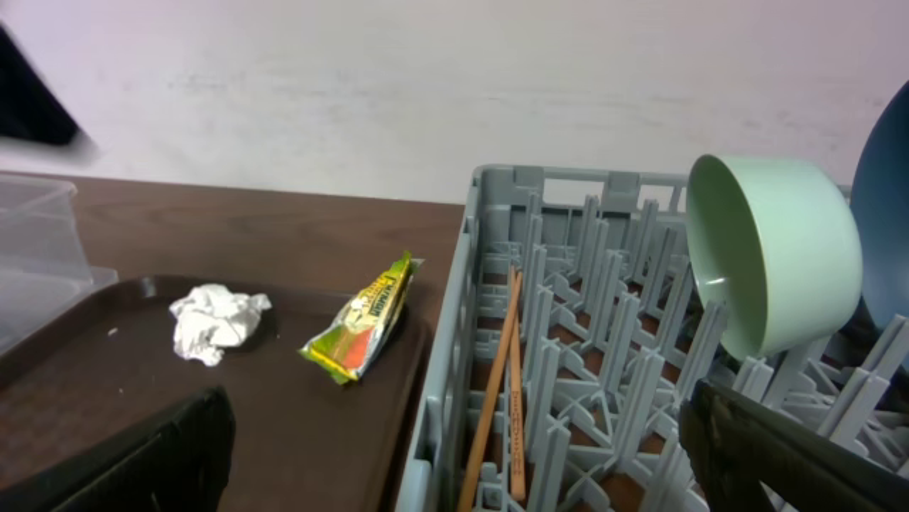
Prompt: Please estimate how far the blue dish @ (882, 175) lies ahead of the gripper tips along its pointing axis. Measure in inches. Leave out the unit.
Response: 8.6

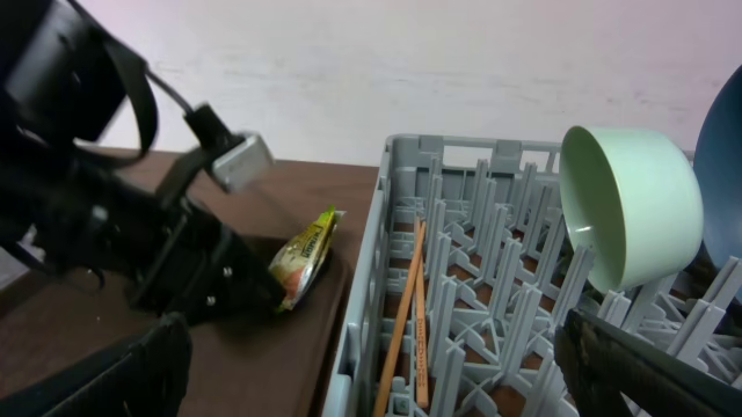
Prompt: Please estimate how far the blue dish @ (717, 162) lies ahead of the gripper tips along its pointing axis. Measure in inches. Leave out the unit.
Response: 8.4

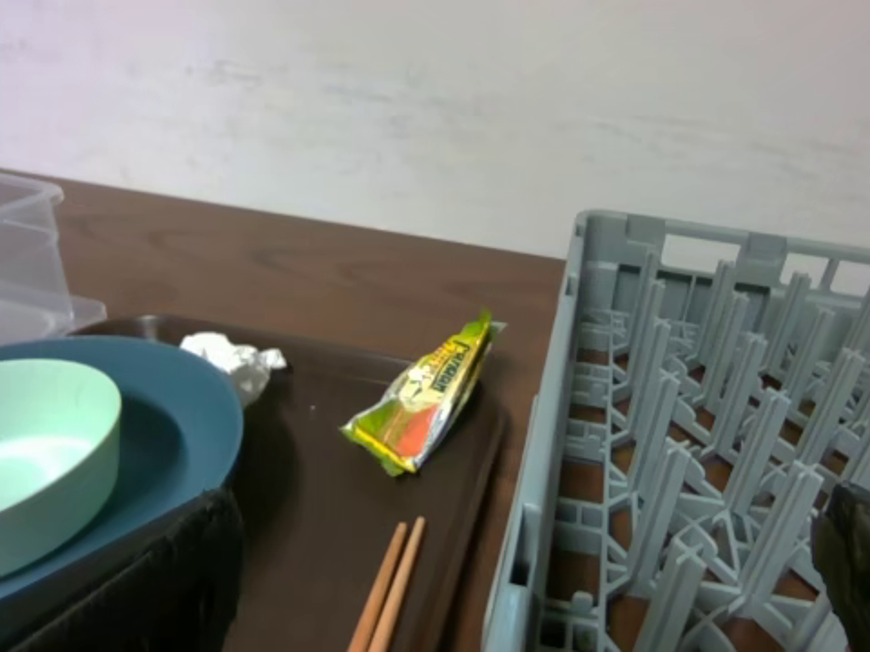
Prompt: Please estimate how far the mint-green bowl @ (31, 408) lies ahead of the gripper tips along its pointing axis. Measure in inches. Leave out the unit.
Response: 7.2

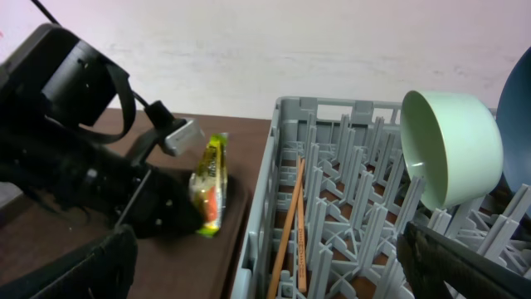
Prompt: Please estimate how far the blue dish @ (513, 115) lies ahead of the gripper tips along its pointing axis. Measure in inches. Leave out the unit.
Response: 8.5

